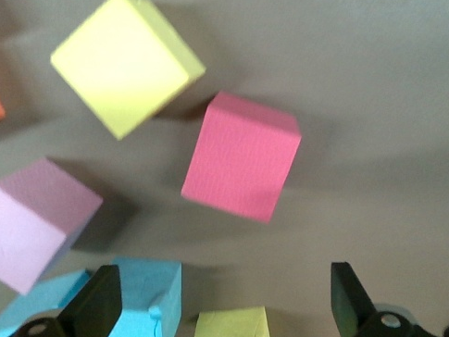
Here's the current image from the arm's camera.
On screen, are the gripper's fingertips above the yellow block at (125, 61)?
no
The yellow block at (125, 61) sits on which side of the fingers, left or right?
left
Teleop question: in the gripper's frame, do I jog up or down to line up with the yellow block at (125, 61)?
up
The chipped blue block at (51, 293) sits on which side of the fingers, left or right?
left
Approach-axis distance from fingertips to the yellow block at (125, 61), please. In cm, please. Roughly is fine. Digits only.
5
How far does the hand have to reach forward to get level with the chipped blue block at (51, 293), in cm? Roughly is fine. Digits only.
12
